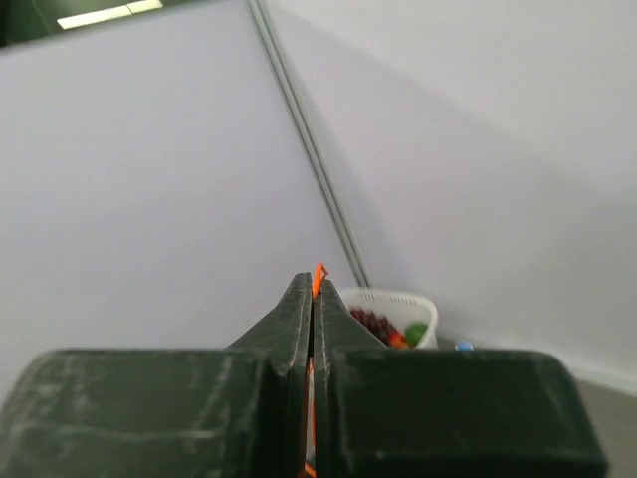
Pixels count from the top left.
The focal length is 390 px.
nearer item, the spot at pixel (475,438) vs the spot at pixel (194,38): the spot at pixel (475,438)
measured depth of the spot at pixel (236,282): 0.91 metres
greater camera distance (the spot at pixel (600,437), the spot at pixel (366,285)): the spot at pixel (366,285)
Euclidean the spot at pixel (600,437)–the spot at pixel (461,183): 0.51 metres
distance between the spot at pixel (475,438) and the spot at pixel (194,38): 0.93 metres
the spot at pixel (461,183) z-depth: 0.78 metres
the spot at pixel (322,286) depth value: 0.13 metres
